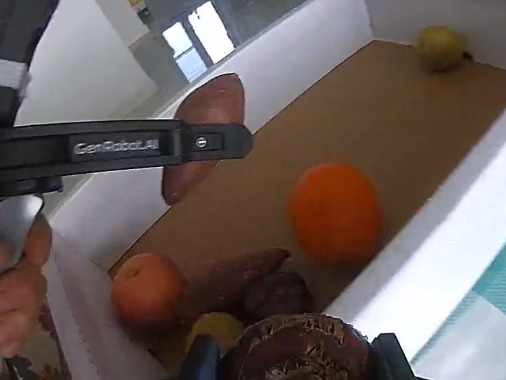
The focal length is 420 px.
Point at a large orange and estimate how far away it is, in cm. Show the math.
Location: (333, 202)
Edge pixels: (335, 163), (335, 264)
Span in pixels = 264 - 163 = 101 px
Real span ≈ 7.2 cm
Depth = focal length × real span / span in pixels = 420 × 7.2 / 101 = 29.9 cm
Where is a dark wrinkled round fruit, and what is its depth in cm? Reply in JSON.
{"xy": [299, 376], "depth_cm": 10.2}
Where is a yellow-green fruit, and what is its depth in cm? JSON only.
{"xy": [442, 46], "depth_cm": 37.9}
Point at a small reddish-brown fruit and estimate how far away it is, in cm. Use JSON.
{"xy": [149, 285], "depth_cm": 31.1}
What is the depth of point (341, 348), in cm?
10.6
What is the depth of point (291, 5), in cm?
214.2
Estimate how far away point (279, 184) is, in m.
0.40
